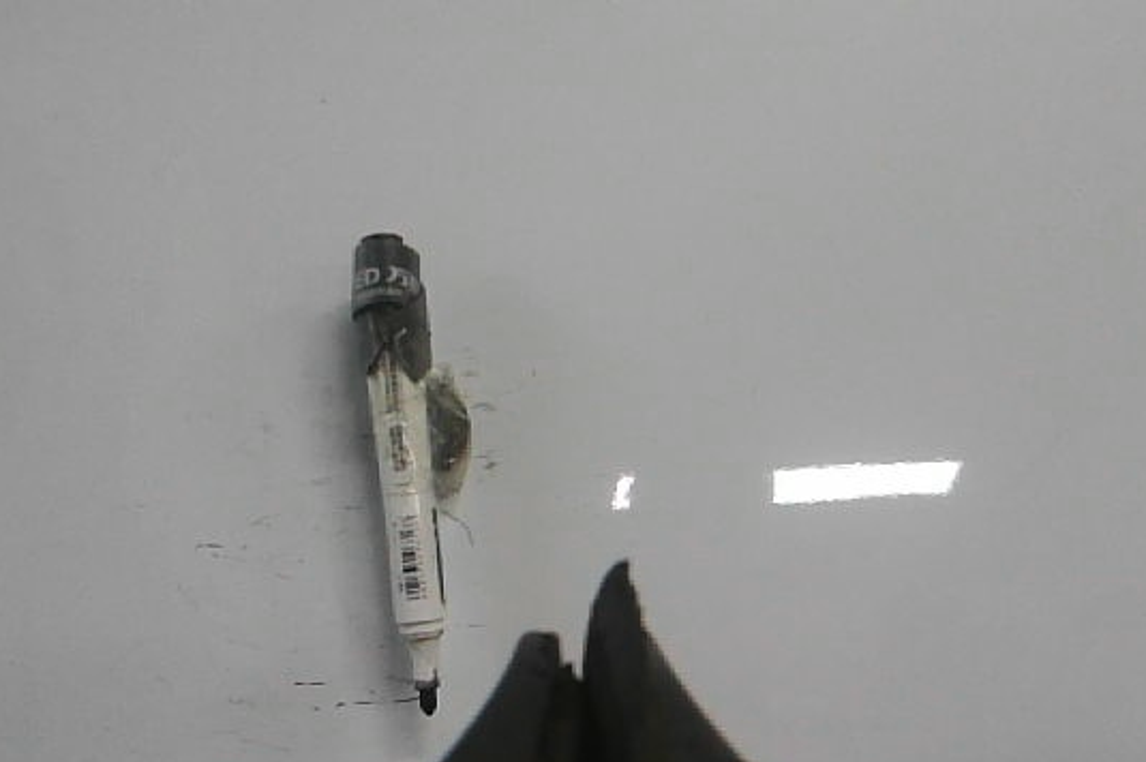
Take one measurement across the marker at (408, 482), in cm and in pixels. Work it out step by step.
Physical span ≈ 13.7 cm
Edges: (380, 233), (434, 712)
Apparent span = √((434 − 380)² + (712 − 233)²) = 482 px
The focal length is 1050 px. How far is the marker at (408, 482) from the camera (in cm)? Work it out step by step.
Distance from the camera = focal length × physical span / apparent span = 1050 × 13.7 / 482 = 29.8 cm
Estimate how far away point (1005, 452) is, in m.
0.33
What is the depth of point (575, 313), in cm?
33.2
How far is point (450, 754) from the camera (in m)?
0.09
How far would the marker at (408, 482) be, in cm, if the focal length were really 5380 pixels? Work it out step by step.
Distance from the camera = focal length × physical span / apparent span = 5380 × 13.7 / 482 = 152.9 cm
